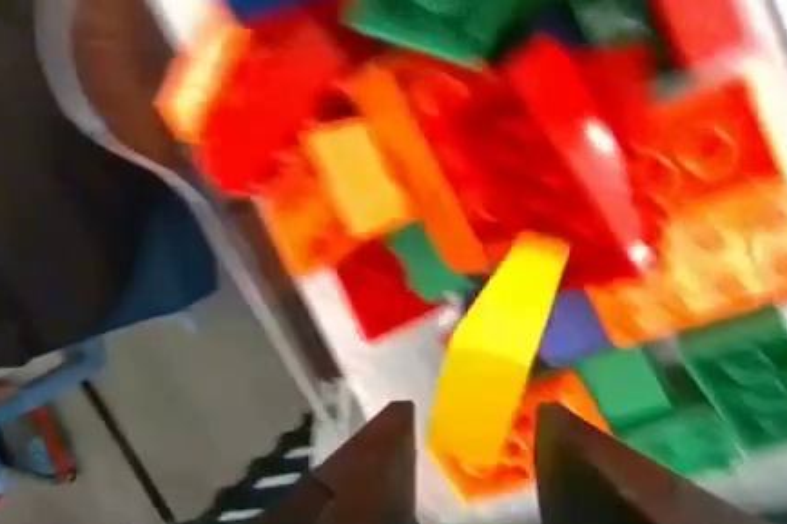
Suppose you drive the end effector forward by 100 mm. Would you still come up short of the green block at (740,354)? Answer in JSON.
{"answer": false}
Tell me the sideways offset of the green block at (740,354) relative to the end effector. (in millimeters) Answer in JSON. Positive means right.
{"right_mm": 91}
